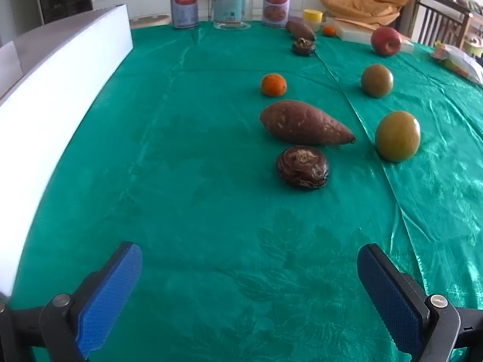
| lens-to-sweet potato at (294, 122) distance | 23.2 cm |
| farther from viewpoint the small orange at (273, 85) vs the red apple at (386, 40) | the red apple |
| object width the dark wrinkled fruit at (301, 166) | 4.4 cm |
